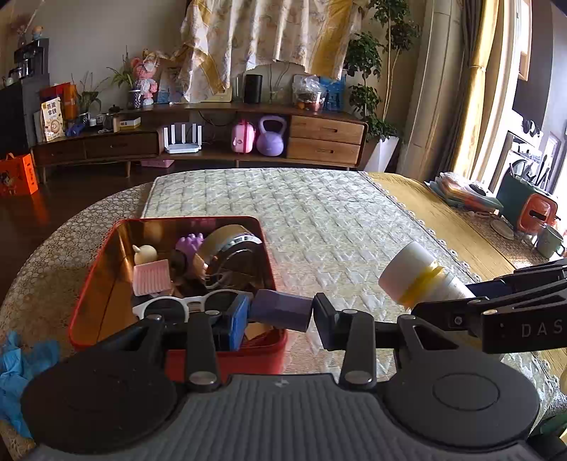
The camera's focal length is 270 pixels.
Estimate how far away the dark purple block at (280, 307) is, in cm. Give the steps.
Physical size ≈ 2.1 cm
Opposite edges: (277, 327), (284, 293)
Size in pixels = √((284 − 277)² + (327 − 293)²) = 35 px
Depth = focal length × physical size / size in pixels = 270 × 2.1 / 35 = 16.2 cm
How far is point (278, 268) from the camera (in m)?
0.34
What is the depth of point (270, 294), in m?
0.16
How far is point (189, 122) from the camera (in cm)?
162.4
